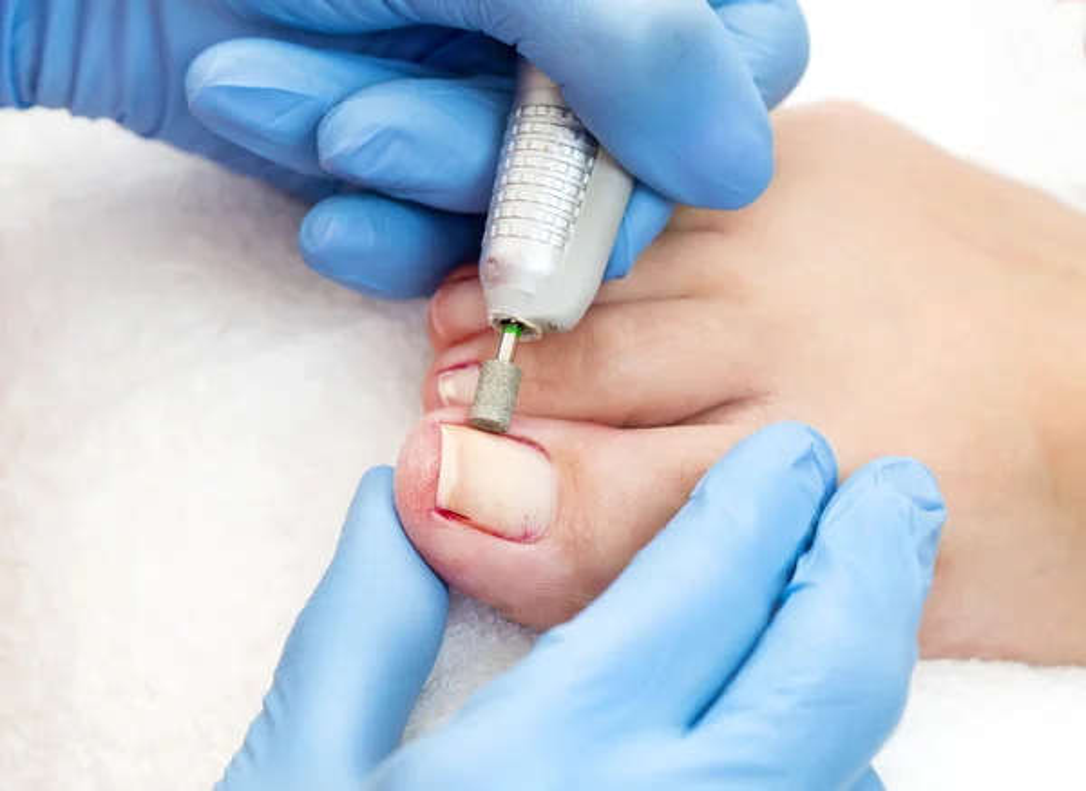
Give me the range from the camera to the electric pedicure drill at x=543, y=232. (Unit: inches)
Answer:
Roughly 9.7 in.
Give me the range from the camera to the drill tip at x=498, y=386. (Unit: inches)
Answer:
Roughly 9.8 in.
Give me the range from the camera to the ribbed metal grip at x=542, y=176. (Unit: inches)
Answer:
Roughly 9.8 in.
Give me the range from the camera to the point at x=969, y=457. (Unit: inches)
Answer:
Roughly 10.6 in.
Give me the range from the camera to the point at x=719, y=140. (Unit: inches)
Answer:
Roughly 10.0 in.
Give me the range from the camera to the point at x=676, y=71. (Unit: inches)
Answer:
Roughly 9.7 in.
